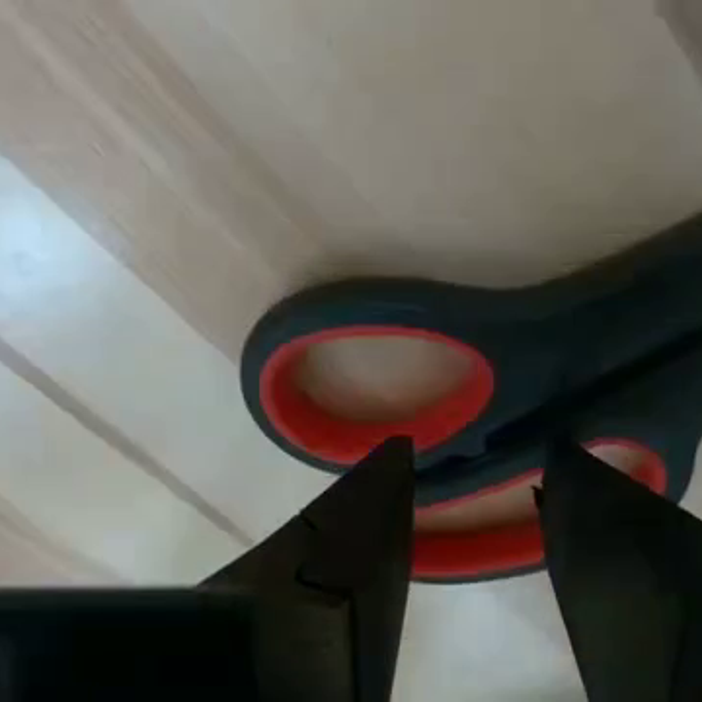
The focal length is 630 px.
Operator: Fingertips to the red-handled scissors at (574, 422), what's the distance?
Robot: 1.9 centimetres
